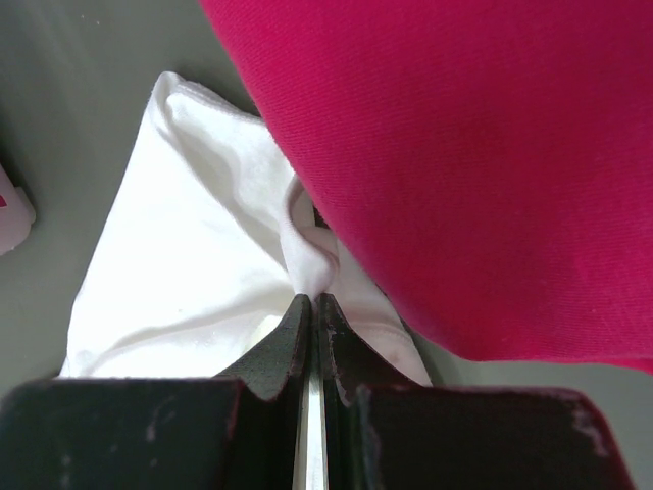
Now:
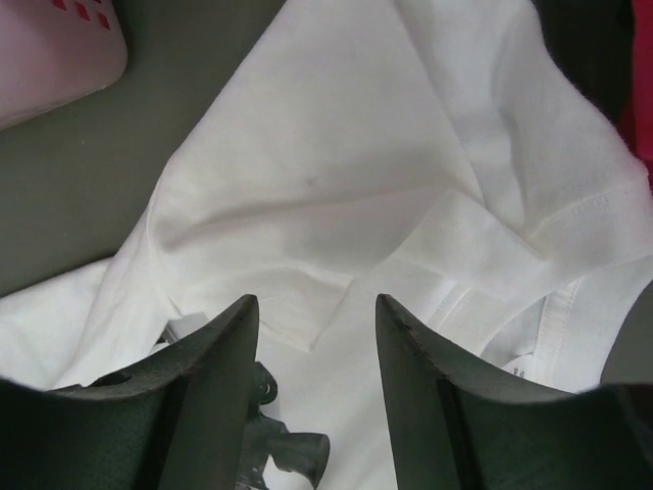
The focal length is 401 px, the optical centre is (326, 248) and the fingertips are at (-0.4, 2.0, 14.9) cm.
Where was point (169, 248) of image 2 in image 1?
[92, 369]
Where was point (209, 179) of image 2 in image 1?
[108, 313]
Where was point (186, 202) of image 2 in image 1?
[96, 333]
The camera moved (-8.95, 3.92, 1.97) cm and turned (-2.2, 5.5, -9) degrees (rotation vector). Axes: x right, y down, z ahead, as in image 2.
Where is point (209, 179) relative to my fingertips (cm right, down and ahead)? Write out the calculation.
Match in image 1: (108, 313)
Lens distortion: small
Corrected for the turn = (108, 313) rotated by (2.2, -5.5, 9) degrees = (49, 261)
Shift in x = 49 - 209 = -160 px
Pixels from centre = 49 - 326 = -277 px
Depth = (focal length * move right - pixels from centre * move ahead) / shift = (401 * (-8.95) - (-277) * 1.97) / (-160) = (-3588.95 - (-545.69)) / (-160) = -3043.26 / (-160) = 19.0 cm
Right of the camera = (x - centre x) * depth / focal length = (209 - 326) * 19.0 / 401 = -5.5 cm
Down from the camera = (y - centre y) * depth / focal length = (179 - 248) * 19.0 / 401 = -3.3 cm
Offset = (right, down, depth) - fingertips = (-5.5, -3.3, 19.0) - (-0.4, 2.0, 14.9) = (-5.1, -5.3, 4.1) cm
Would the fingertips close on that exact spot? no
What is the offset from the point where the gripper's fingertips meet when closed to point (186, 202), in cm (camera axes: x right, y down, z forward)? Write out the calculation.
Match in image 1: (96, 333)
Lens distortion: small
Corrected for the turn = (96, 333) rotated by (2.2, -5.5, 9) degrees = (33, 280)
Shift in x = 33 - 186 = -153 px
Pixels from centre = 33 - 326 = -293 px
Depth = (focal length * move right - pixels from centre * move ahead) / shift = (401 * (-8.95) - (-293) * 1.97) / (-153) = (-3588.95 - (-577.21)) / (-153) = -3011.74 / (-153) = 19.7 cm
Right of the camera = (x - centre x) * depth / focal length = (186 - 326) * 19.7 / 401 = -6.9 cm
Down from the camera = (y - centre y) * depth / focal length = (202 - 248) * 19.7 / 401 = -2.3 cm
Offset = (right, down, depth) - fingertips = (-6.9, -2.3, 19.7) - (-0.4, 2.0, 14.9) = (-6.5, -4.3, 4.8) cm
Would the fingertips close on that exact spot? no
